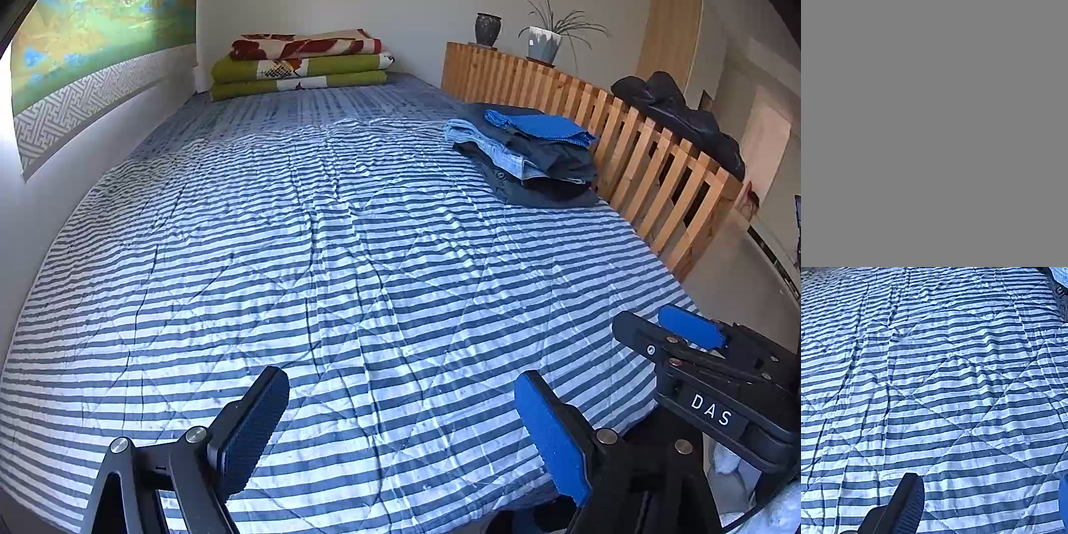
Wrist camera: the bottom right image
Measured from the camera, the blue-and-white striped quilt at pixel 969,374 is four hundred eleven millimetres away.
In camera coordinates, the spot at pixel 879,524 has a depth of ninety-three millimetres.
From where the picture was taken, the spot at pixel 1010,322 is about four hundred seventy-nine millimetres away.
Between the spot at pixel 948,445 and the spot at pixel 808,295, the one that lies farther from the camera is the spot at pixel 808,295.
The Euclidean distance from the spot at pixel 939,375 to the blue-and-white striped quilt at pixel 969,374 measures forty-three millimetres.
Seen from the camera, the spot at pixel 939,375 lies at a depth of four hundred twenty-five millimetres.
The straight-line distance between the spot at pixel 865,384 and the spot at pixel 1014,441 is two hundred thirty-one millimetres.
